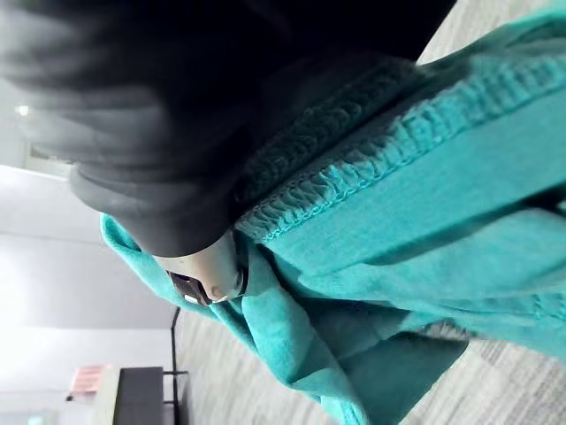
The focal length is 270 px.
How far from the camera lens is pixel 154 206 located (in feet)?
0.184

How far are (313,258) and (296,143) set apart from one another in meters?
0.033

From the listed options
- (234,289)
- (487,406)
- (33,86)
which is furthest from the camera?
(487,406)

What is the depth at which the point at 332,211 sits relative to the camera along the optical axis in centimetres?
6.5

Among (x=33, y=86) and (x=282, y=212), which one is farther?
(x=282, y=212)

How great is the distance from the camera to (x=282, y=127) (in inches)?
2.46

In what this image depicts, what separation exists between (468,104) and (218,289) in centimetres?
7.7

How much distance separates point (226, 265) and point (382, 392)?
87 mm

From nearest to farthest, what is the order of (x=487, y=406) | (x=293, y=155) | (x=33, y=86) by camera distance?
(x=33, y=86) → (x=293, y=155) → (x=487, y=406)

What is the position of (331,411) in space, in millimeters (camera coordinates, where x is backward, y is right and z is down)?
(-111, 23, 78)

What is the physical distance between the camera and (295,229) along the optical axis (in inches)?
2.79

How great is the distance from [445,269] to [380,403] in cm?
7.8

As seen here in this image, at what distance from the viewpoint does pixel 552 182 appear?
0.047 m

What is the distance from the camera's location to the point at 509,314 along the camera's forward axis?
0.067 m

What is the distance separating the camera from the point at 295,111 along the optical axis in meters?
0.061

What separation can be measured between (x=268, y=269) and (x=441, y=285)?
0.049m

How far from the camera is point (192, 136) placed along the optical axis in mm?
47

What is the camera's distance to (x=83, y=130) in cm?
4.4

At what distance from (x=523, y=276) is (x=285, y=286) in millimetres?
62

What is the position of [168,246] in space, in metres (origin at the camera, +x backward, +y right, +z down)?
(-0.068, -0.027, 0.006)

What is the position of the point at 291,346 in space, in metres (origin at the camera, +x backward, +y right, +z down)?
(-0.095, 0.006, 0.044)

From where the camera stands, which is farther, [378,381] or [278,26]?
[378,381]
